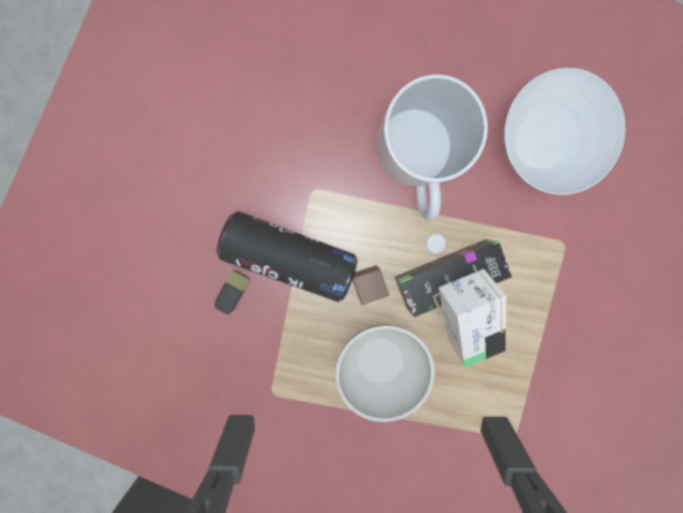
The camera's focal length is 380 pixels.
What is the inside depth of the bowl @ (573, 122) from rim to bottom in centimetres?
4

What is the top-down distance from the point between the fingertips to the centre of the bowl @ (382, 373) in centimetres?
10

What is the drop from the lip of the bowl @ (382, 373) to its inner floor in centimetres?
4

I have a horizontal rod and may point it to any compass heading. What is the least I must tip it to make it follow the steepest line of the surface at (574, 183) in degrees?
58

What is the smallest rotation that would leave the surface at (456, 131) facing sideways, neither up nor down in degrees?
4

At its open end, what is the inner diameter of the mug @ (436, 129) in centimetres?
8

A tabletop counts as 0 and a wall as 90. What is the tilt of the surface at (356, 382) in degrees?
45

